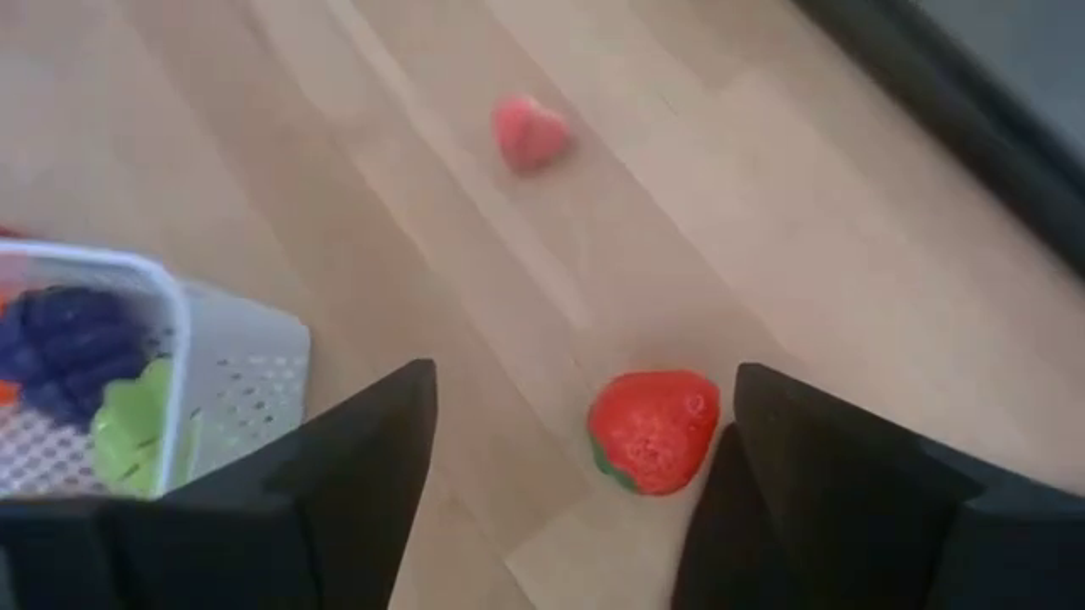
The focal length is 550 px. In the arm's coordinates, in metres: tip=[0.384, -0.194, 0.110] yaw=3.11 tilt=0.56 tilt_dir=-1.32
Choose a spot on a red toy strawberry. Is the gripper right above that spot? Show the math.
Red toy strawberry: pixel (653, 417)
Where the gripper would land: (612, 395)
Offset right in the picture: about 0.014 m
Offset up in the picture: about -0.007 m
Picture right, in the arm's axes = (cos(yaw), sin(yaw)) = (cos(3.11), sin(3.11)) = (-1.000, 0.032)
Picture up, in the arm's axes = (-sin(yaw), cos(yaw)) = (-0.032, -1.000)
Move = offset right * picture right + offset up * picture up = 0.014 * (-1.000, 0.032) + (-0.007) * (-0.032, -1.000) = (-0.014, 0.007) m
New position = tip + move = (0.384, -0.194) + (-0.014, 0.007) = (0.370, -0.187) m
Distance to move = sqrt((-0.014)^2 + 0.007^2) = 0.016 m
Lined up (within 0.02 m)? 0.016 < 0.02, so yes
